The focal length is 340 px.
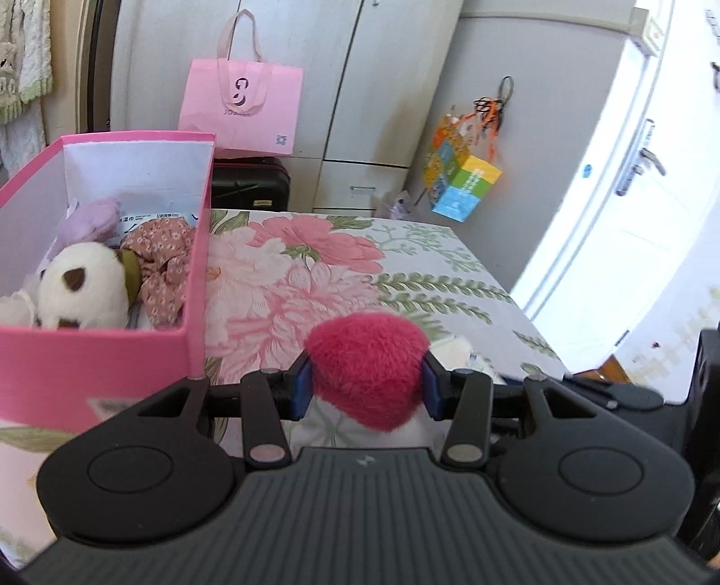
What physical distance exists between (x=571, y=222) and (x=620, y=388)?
628 millimetres

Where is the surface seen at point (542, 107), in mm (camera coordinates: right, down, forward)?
(439, -417, 657)

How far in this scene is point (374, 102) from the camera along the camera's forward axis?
999mm

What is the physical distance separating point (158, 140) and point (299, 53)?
2.335 ft

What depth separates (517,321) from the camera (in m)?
0.391

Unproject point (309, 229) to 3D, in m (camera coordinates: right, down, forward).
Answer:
(-0.069, -0.062, 0.425)

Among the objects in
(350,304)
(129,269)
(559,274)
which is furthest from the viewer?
(559,274)

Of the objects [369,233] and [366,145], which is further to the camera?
[366,145]

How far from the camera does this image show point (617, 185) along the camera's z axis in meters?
0.624

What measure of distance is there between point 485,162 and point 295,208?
2.204ft

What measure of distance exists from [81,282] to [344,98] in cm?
98.7

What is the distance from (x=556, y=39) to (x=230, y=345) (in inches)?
36.56

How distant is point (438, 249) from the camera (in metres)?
0.479

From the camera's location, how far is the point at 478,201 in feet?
2.783

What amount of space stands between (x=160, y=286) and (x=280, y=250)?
0.161m

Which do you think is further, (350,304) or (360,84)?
(360,84)

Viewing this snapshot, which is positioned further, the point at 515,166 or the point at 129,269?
the point at 515,166

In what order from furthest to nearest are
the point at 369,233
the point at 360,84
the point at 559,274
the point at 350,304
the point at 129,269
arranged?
1. the point at 360,84
2. the point at 559,274
3. the point at 369,233
4. the point at 350,304
5. the point at 129,269

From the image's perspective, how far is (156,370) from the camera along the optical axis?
128 mm

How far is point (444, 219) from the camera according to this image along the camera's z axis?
3.434 ft

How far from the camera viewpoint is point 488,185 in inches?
31.68

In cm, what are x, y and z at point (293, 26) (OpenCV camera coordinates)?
(-19.6, -71.1, 74.1)

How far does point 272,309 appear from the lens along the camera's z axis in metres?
0.300
